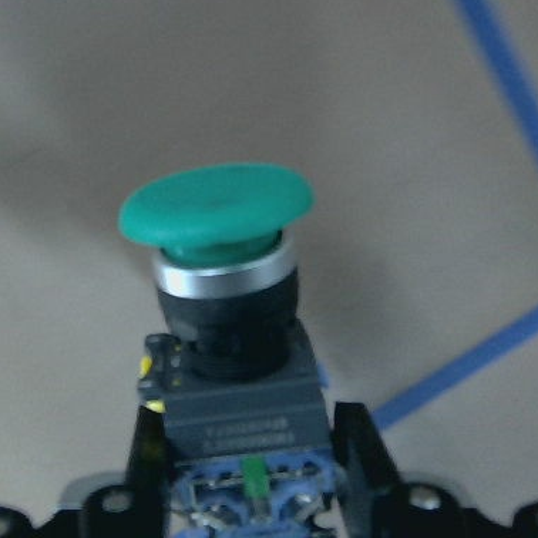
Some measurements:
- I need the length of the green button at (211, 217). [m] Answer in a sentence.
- In the real world, the longest dimension of the green button at (211, 217) is about 0.044 meters.
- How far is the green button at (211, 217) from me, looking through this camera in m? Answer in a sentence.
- In camera coordinates, the green button at (211, 217) has a depth of 0.143 meters.
